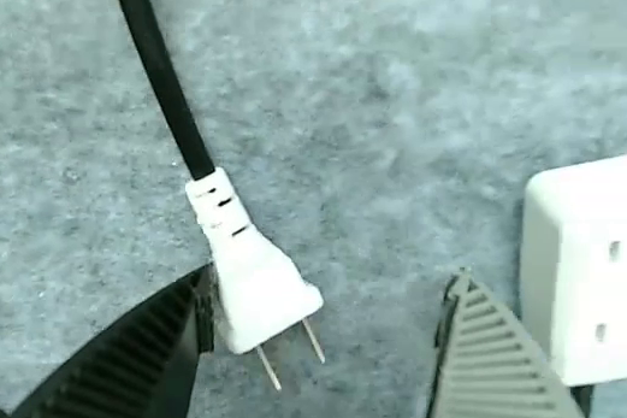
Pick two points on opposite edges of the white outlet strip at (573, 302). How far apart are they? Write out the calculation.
Physical size: about 5.0 cm
Opposite edges: (573, 165), (573, 386)
Size in the image = 386 - 165 = 221 px
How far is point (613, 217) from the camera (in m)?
0.101
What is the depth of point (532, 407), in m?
0.078
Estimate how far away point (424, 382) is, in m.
0.145
